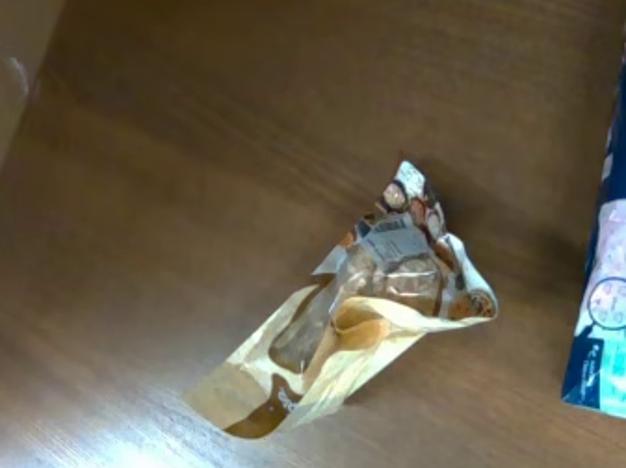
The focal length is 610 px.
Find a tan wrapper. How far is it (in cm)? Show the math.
Pixel: (400, 288)
Endpoints: (269, 434), (452, 236)
Size in the image = √((452 - 269)² + (434 - 236)²) = 270 px
Real size ≈ 16.8 cm
Depth = focal length · real size / size in the image = 610 · 16.8 / 270 = 38.0 cm
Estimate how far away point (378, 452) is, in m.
0.416
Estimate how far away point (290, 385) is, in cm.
38.8
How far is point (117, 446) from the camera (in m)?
0.491
